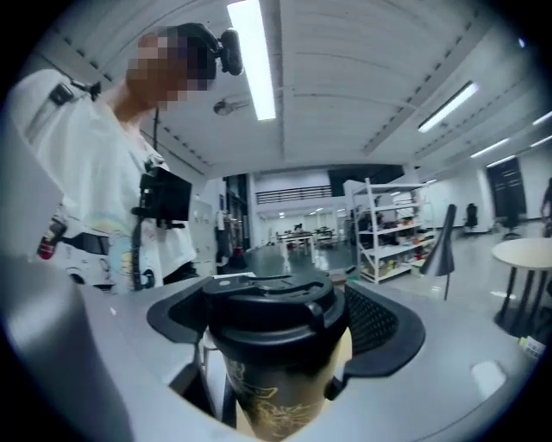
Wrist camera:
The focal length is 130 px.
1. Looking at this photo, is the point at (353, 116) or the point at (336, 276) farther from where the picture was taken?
The point at (336, 276).
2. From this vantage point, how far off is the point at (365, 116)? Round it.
1.5 meters.
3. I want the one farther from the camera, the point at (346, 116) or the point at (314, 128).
The point at (314, 128).
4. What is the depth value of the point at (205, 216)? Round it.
1.9 meters.
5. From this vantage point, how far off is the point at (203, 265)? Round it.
1.6 meters.
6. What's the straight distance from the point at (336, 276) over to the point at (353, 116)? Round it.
2.8 meters.
